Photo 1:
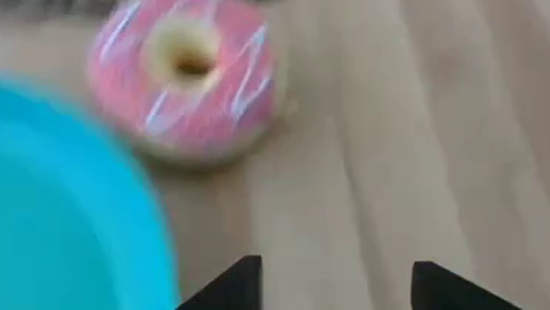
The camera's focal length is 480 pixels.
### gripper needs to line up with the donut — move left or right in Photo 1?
left

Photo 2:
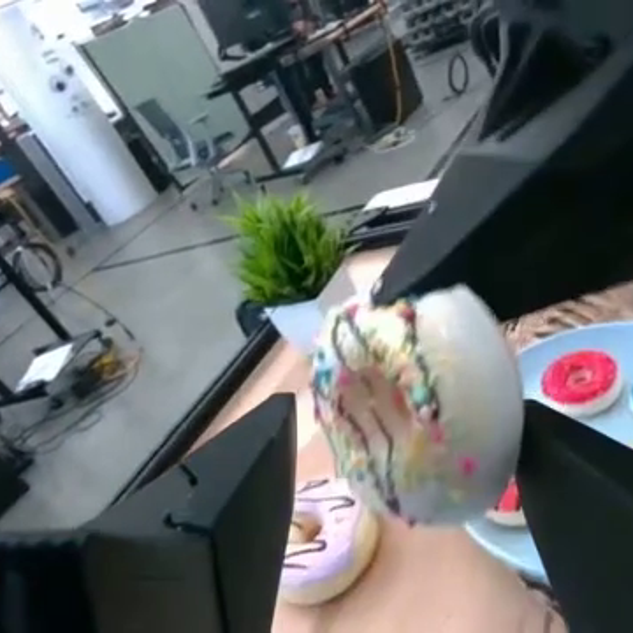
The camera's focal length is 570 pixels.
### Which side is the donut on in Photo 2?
right

